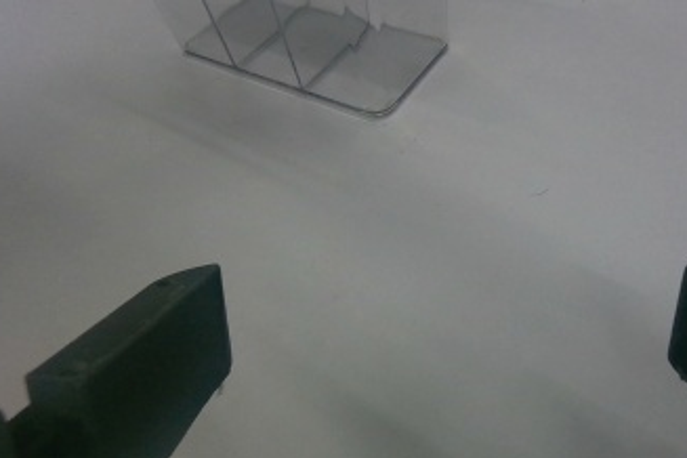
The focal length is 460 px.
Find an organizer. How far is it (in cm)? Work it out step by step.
Location: (347, 51)
Edge pixels: (198, 57), (438, 57)
Size in pixels = 438 − 198 = 240 px
Real size ≈ 12.0 cm
Distance = focal length × real size / size in pixels = 460 × 12.0 / 240 = 23.0 cm
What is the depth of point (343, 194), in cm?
17.0
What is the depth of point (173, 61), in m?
0.233
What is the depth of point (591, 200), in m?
0.155
